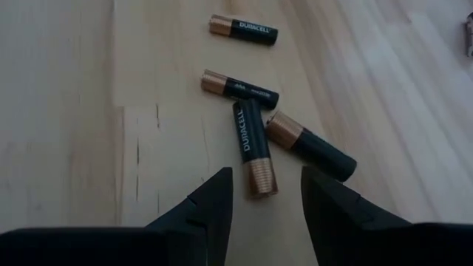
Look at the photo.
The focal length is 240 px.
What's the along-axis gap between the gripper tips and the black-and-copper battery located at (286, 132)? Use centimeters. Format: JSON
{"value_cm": 1.7}
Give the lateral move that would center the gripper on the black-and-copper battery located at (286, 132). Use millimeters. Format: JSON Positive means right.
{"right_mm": 14}
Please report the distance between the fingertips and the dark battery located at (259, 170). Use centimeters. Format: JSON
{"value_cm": 0.3}
